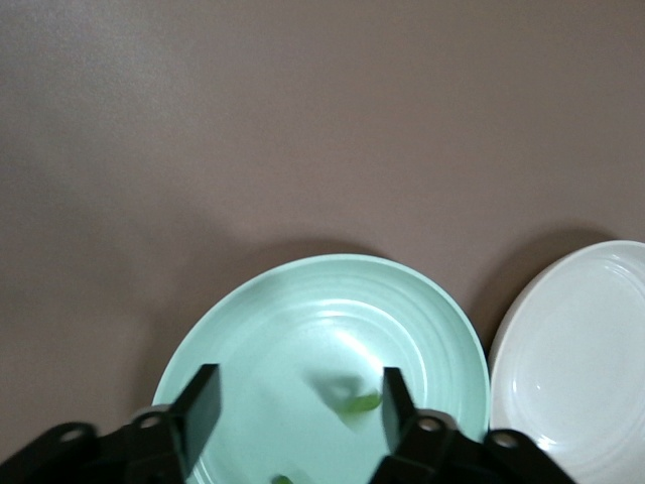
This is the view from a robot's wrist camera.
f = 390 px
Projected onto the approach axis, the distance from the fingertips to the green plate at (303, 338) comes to 6.6cm.
